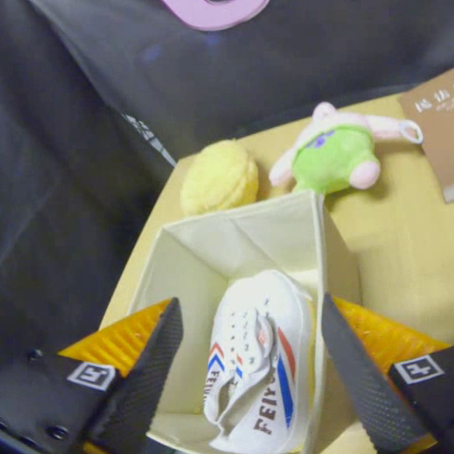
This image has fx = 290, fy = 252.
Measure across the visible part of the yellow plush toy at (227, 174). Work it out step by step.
Physical size ≈ 14.3 cm
Edge pixels: (183, 183), (257, 168)
Size in pixels = √((257 - 183)² + (183 - 168)²) = 76 px
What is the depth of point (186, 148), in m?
0.956
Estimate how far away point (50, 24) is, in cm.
57.6
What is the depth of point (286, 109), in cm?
78.6
